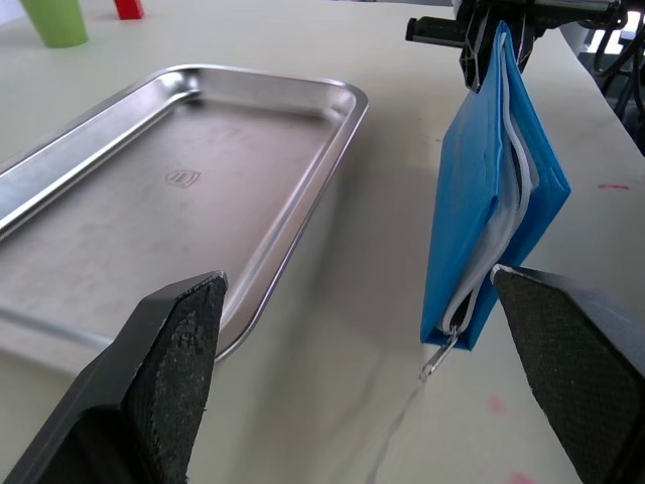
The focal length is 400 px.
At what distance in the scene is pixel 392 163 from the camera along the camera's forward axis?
29.8 centimetres

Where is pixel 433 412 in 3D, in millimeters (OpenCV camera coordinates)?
(45, 72, 163)

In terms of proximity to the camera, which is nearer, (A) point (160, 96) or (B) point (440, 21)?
(B) point (440, 21)

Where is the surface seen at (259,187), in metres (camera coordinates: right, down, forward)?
(-0.047, -0.039, 0.285)

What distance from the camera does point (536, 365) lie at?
8.3 cm

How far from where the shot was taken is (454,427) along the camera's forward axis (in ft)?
0.521

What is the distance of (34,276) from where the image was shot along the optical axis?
226mm

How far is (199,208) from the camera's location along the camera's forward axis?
0.270m

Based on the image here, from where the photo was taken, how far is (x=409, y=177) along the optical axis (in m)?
0.285

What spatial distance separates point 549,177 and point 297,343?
0.127 m

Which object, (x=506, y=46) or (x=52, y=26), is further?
(x=52, y=26)

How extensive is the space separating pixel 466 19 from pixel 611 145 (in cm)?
17.5

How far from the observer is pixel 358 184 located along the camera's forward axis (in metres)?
0.279

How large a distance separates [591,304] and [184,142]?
329 millimetres

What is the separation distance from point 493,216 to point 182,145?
283mm

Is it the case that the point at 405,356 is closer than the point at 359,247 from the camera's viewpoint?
Yes

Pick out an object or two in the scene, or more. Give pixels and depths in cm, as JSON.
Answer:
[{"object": "tray", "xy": [201, 182], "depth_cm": 29.3}, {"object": "pack", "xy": [484, 201], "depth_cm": 11.9}]

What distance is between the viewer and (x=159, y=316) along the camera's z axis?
70 mm
